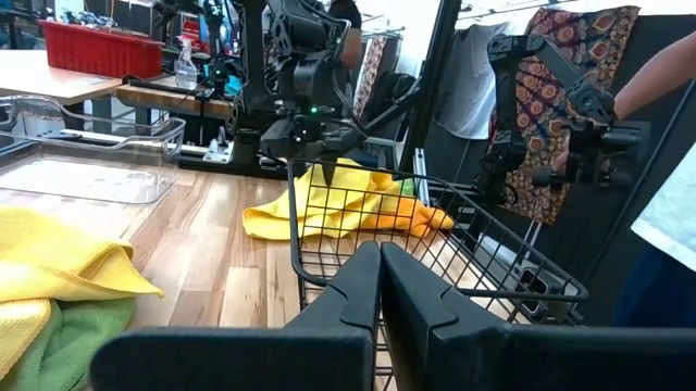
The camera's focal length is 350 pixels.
If a spotlight crossed the photo starting at the right edge, would it light the green towel at column 85, row 322 before or after lighting the centre?
After

Would the left arm have the shorter reach to the yellow towel at column 66, row 265, if arms stood at the photo's left and right edges?
Yes

Once the photo is flipped top to bottom, which side of the frame holds the green towel at column 85, row 322, right or left?
Left

